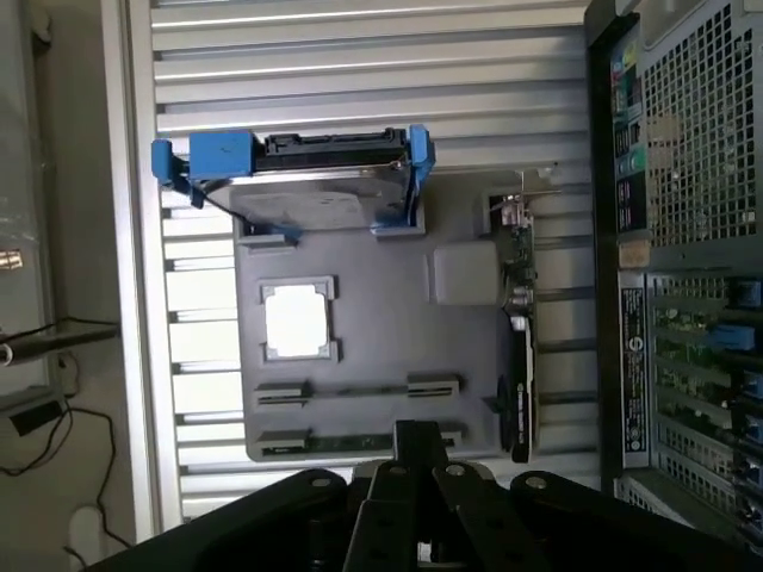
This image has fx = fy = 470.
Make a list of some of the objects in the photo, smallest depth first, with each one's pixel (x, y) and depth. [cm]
open computer case: [675, 89]; 26.2 cm
black cable: [42, 459]; 122.1 cm

